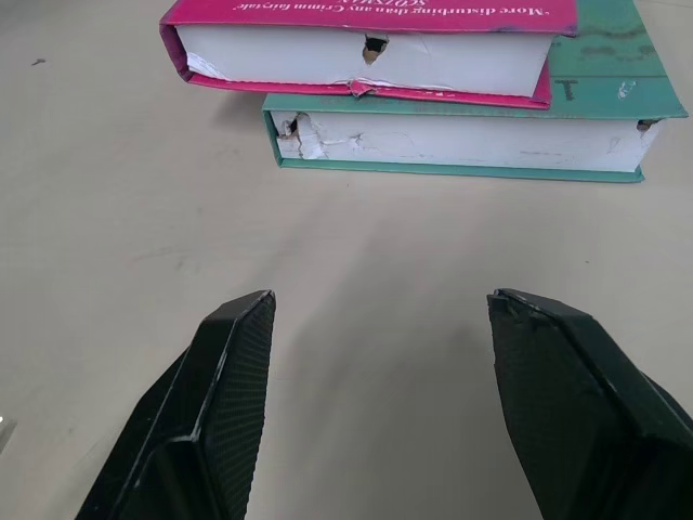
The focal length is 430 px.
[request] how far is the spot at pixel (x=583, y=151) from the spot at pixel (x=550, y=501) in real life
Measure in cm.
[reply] 15.7
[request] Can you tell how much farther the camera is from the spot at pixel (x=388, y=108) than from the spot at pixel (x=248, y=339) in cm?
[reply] 8.9
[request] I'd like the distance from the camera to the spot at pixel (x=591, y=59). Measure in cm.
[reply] 17.9
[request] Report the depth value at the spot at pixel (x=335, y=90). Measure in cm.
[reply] 17.3
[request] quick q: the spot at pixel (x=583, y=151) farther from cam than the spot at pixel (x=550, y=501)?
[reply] yep
